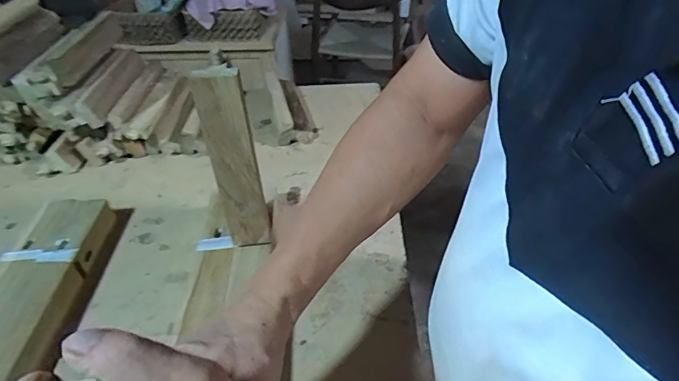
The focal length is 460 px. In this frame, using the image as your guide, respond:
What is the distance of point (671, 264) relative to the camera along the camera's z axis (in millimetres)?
177

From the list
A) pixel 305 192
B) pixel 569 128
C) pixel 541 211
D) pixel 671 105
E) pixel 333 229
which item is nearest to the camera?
pixel 671 105

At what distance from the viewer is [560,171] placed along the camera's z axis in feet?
0.74

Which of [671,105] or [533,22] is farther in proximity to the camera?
[533,22]

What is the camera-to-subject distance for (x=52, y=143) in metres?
0.82

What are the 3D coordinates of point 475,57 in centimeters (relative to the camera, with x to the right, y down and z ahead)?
(10.3, -10.0, 34.0)

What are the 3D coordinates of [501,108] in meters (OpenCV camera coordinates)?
(0.100, -0.050, 0.278)

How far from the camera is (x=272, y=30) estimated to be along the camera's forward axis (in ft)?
5.81

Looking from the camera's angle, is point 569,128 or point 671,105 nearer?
point 671,105

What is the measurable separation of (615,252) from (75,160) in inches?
33.37

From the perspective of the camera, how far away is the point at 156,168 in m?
0.79

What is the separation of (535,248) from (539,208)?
2.2cm

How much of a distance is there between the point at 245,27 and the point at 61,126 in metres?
1.04

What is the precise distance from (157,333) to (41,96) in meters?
0.47

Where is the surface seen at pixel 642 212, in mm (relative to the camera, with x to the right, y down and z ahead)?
(129, 9, 188)

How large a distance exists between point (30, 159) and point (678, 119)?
37.19 inches

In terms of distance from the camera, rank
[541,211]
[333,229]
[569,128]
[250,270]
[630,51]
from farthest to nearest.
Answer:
[250,270] → [333,229] → [541,211] → [569,128] → [630,51]

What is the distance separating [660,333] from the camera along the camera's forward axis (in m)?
0.18

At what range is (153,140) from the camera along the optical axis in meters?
0.81

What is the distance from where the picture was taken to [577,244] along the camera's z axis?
21.8cm

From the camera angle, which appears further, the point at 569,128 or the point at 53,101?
the point at 53,101

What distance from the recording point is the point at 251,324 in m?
0.32

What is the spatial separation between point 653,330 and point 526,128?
11.9 centimetres
